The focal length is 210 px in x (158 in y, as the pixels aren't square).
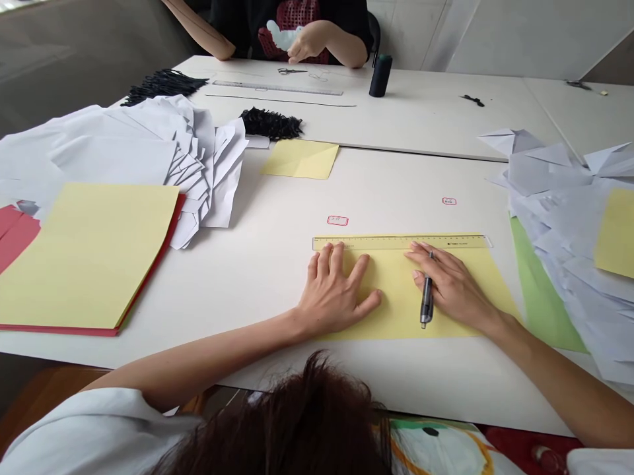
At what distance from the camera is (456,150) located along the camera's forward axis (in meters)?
0.45

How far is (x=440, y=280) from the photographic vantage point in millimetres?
271

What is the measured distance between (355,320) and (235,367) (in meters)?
0.15

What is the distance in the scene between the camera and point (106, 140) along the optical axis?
43.8 centimetres

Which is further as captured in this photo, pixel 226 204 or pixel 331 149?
pixel 331 149

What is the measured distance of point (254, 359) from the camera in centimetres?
24.3

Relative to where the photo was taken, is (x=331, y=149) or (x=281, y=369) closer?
(x=281, y=369)

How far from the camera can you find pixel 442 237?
355 mm

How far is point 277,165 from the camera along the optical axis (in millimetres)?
473

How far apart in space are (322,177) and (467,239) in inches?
12.76

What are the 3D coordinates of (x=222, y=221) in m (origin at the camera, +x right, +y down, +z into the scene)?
(-0.166, -0.038, 0.386)

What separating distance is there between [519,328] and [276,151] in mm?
597

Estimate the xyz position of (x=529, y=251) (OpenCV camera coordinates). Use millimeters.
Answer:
(370, 33, 333)

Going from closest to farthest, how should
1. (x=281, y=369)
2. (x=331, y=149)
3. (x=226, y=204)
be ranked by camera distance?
1. (x=281, y=369)
2. (x=226, y=204)
3. (x=331, y=149)

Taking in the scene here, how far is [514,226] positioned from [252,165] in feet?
1.84

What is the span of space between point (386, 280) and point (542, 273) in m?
0.26

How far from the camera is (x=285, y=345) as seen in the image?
0.25 m

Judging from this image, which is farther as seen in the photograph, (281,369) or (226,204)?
(226,204)

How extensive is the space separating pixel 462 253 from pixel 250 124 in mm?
576

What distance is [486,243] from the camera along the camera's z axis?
344 millimetres

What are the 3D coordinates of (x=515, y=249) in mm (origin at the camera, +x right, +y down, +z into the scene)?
(352, 29, 340)

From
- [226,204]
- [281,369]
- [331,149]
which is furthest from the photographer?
[331,149]

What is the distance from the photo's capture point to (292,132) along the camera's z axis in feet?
1.66
